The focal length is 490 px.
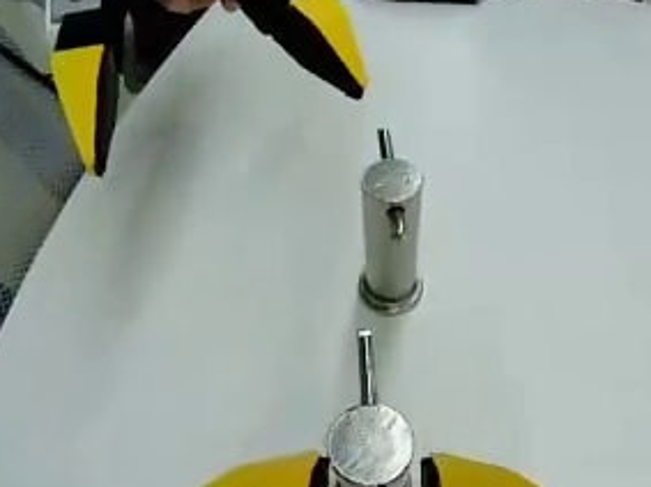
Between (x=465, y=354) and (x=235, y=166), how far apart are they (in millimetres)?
154

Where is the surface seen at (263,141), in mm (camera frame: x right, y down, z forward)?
(-35, -57, 267)

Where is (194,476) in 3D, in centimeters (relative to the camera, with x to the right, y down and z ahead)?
(-4.8, 8.4, 15.7)

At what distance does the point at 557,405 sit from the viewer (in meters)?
0.160

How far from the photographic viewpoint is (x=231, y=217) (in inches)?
9.21

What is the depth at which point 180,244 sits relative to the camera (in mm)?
226

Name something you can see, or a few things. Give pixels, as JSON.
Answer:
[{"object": "cotter pin", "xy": [369, 368]}]

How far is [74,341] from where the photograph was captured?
0.196 metres

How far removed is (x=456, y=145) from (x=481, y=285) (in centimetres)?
9.0

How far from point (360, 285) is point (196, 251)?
7.9cm

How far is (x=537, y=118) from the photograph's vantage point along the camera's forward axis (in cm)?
26.4

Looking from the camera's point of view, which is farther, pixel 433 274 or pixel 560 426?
pixel 433 274

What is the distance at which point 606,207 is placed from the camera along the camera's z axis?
217mm

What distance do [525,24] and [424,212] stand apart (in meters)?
0.232

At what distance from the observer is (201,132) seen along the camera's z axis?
0.280m

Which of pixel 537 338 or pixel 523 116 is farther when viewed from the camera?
pixel 523 116

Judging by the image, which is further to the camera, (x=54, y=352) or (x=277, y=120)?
(x=277, y=120)

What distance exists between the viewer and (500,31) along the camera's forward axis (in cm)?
33.3
